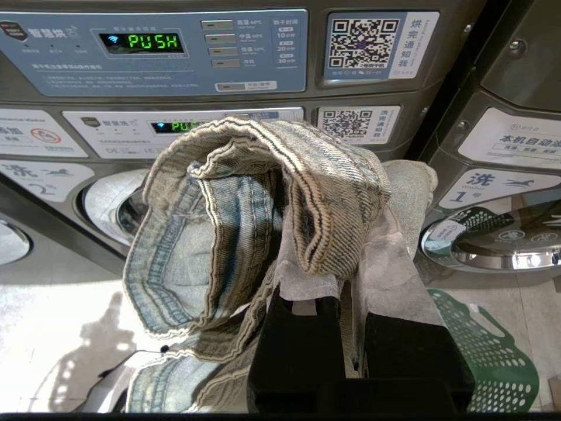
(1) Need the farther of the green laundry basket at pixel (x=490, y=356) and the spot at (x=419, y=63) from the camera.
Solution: the green laundry basket at pixel (x=490, y=356)
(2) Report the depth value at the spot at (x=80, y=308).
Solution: 134.5 cm
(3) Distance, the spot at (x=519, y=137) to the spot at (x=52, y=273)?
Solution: 130.5 cm
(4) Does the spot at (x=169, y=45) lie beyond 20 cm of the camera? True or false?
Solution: true
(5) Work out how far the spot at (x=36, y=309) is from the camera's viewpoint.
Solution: 135.3 cm
